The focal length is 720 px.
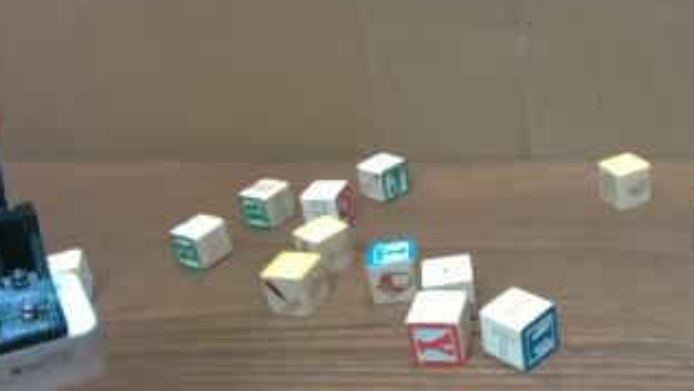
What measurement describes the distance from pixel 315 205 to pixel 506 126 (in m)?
0.192

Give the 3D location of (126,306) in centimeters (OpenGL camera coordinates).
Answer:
(-15.3, -7.9, -54.2)

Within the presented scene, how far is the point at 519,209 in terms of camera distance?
0.548 m

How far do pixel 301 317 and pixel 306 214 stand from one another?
0.407 feet

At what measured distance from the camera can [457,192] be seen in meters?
0.601

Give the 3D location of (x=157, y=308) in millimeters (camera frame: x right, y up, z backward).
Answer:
(-129, -79, -529)

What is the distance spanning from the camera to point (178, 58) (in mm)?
782

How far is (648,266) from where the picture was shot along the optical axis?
1.442 ft

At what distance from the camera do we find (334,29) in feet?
2.207

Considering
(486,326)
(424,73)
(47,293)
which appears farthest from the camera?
(424,73)

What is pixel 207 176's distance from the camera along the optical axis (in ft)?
2.473

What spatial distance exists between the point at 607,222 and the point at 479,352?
0.167 m

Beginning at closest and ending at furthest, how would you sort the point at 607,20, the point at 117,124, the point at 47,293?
the point at 47,293, the point at 607,20, the point at 117,124

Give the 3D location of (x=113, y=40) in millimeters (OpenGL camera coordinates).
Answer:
(-245, 167, -817)

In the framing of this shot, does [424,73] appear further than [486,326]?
Yes

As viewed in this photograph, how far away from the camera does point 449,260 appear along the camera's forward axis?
44.1cm

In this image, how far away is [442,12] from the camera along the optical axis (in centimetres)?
61.3

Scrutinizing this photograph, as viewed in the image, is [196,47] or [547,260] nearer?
[547,260]

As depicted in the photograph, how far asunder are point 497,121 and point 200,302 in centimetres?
29.7

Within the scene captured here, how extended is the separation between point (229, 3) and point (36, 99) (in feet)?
1.112

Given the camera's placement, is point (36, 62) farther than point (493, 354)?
Yes

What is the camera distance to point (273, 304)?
1.593ft

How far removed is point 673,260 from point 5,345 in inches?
14.55
